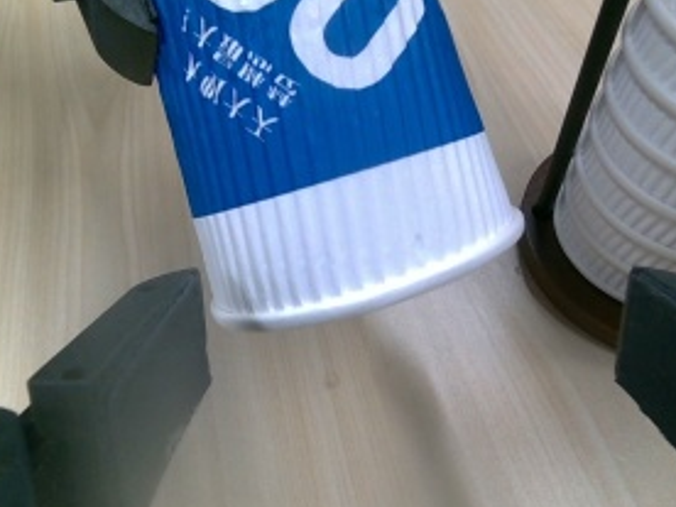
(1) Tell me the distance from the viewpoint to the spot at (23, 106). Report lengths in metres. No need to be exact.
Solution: 0.29
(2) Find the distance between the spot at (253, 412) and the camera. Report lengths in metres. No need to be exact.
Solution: 0.19
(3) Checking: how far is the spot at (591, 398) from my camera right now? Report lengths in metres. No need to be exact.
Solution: 0.18
